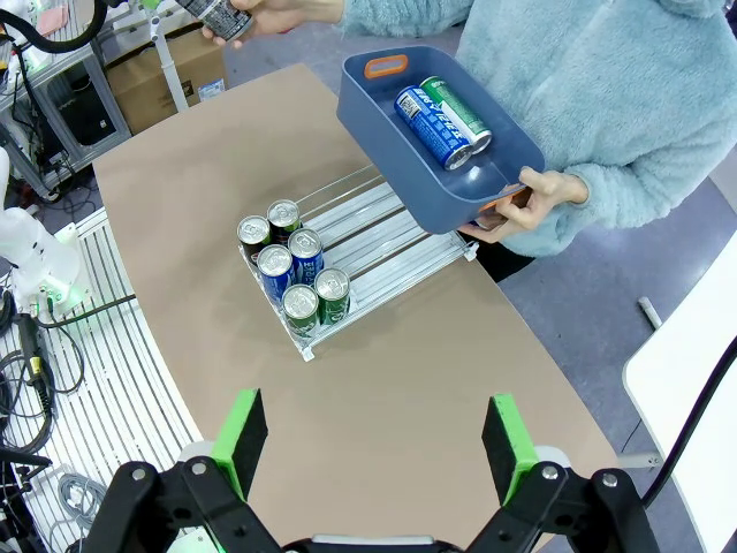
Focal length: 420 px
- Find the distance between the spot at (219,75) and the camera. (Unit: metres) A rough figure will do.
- I'd estimate 1.86 metres.
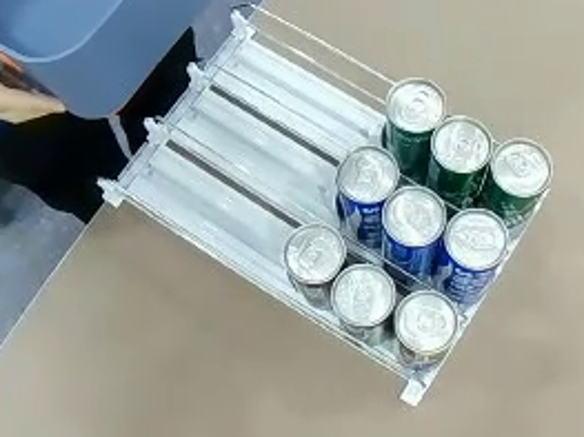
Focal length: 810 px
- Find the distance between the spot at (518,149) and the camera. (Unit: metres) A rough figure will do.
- I'd estimate 0.64 metres.
